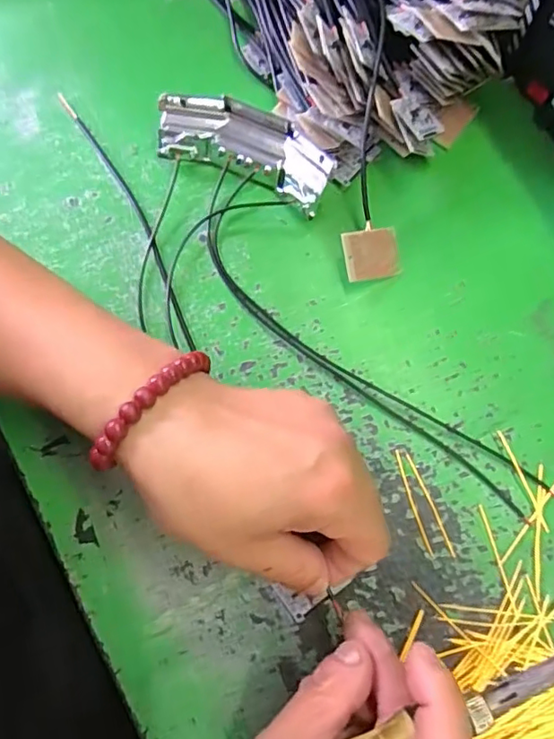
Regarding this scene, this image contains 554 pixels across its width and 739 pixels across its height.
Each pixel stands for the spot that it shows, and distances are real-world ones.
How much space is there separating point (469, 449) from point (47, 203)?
0.265 m

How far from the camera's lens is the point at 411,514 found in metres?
0.279

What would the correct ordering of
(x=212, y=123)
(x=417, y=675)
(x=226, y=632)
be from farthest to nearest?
(x=212, y=123) > (x=226, y=632) > (x=417, y=675)

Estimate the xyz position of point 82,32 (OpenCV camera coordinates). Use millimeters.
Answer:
(-121, -209, 351)

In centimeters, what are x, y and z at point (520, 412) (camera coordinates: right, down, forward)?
(12.4, 2.2, 28.8)

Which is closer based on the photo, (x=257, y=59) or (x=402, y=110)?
(x=402, y=110)

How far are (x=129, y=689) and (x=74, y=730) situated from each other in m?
0.036

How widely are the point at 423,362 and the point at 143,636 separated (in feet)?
0.634

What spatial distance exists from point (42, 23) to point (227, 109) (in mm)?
150

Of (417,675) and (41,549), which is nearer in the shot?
(417,675)

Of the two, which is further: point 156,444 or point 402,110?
point 402,110

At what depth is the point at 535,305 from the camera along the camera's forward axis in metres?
0.302

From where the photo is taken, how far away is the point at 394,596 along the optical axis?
0.272m

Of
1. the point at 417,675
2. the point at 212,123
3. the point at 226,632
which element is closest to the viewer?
the point at 417,675

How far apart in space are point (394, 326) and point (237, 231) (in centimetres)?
10.0

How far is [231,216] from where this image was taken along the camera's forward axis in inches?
12.22

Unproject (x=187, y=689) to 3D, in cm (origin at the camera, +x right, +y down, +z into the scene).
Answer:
(-4.2, 15.0, 26.6)

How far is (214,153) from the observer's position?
1.021ft

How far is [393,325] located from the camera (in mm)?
300

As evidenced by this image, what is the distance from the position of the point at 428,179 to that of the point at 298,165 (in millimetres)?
75

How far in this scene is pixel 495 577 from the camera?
0.272 metres

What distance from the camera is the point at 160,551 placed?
278 mm

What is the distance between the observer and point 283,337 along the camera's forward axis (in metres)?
0.298
